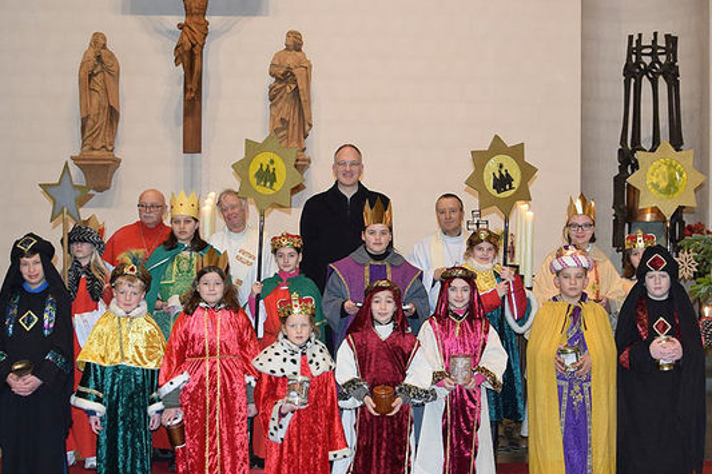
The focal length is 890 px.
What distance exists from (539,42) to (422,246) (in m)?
5.30

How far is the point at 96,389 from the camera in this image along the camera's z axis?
16.1ft

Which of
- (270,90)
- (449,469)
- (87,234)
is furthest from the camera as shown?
(270,90)

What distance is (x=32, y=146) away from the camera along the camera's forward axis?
10.7 meters

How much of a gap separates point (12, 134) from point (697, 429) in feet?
28.1

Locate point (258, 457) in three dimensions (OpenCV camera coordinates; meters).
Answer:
(-0.65, 1.48, 6.00)

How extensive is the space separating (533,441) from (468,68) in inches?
256

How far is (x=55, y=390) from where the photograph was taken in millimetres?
5040

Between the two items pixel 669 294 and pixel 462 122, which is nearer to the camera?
pixel 669 294

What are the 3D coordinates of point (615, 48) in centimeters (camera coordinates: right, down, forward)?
(337, -245, 1147)

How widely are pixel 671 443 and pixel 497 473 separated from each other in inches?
48.3

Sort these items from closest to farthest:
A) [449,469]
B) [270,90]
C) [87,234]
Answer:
1. [449,469]
2. [87,234]
3. [270,90]

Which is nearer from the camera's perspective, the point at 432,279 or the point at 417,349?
the point at 417,349

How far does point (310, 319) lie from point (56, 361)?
1437mm

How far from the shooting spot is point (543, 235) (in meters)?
10.6

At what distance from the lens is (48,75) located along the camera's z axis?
10.7 meters

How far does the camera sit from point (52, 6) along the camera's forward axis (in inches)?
421

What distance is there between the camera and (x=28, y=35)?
10.7m

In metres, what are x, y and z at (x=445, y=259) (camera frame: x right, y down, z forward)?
(0.62, 0.16, 6.13)

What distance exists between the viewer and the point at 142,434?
16.2ft

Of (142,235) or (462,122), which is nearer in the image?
(142,235)

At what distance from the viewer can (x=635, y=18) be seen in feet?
37.7

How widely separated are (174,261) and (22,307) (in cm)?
111
